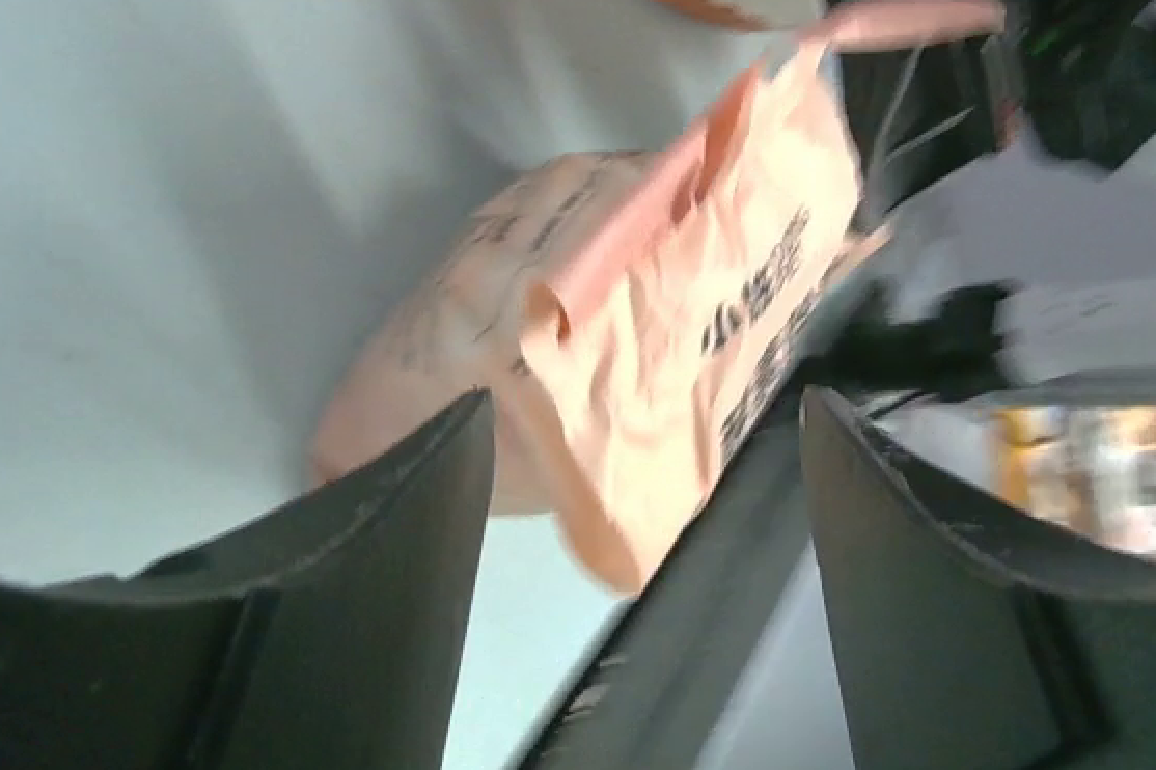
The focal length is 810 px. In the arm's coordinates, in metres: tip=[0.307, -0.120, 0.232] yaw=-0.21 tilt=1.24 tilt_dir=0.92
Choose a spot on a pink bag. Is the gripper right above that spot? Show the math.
Pink bag: at (629, 295)
Spot straight below the gripper: (165, 417)
Gap right in the image ~ 0.032 m
Gap up in the image ~ 0.027 m
Image right, in the arm's axes = (cos(yaw), sin(yaw)) = (cos(-0.21), sin(-0.21)) = (0.978, -0.208)
Image up, in the arm's axes = (-sin(yaw), cos(yaw)) = (0.208, 0.978)
Move = gap right * image right + gap up * image up = 0.032 * (0.978, -0.208) + 0.027 * (0.208, 0.978) = (0.037, 0.020) m
Goal = tip + move = (0.307, -0.120) + (0.037, 0.020) = (0.344, -0.100) m
Distance to move = sqrt(0.037**2 + 0.020**2) = 0.042 m
Lined up (within 0.02 m)? 0.042 >= 0.02, so no
